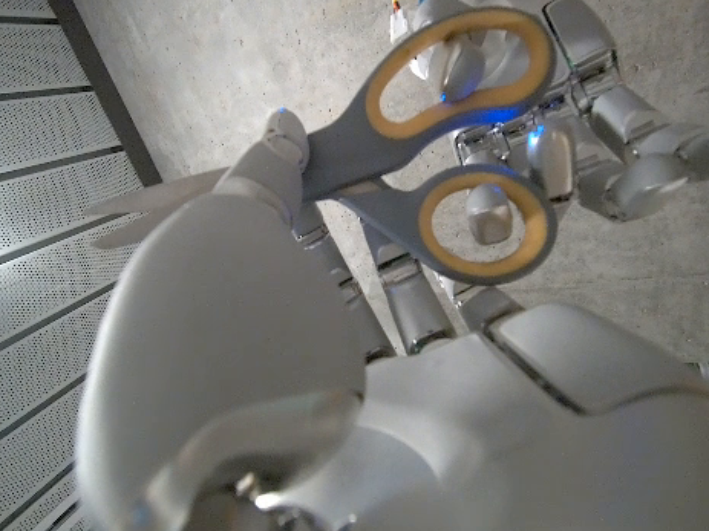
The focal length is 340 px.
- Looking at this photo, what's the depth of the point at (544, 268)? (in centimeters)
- I'd estimate 81 centimeters.
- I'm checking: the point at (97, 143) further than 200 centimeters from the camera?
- no
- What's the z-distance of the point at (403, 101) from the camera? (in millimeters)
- 802 millimeters from the camera.
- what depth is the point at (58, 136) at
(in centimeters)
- I'd estimate 109 centimeters.
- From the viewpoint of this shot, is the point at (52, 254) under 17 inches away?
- no
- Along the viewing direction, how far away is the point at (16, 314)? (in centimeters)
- 94 centimeters, roughly.
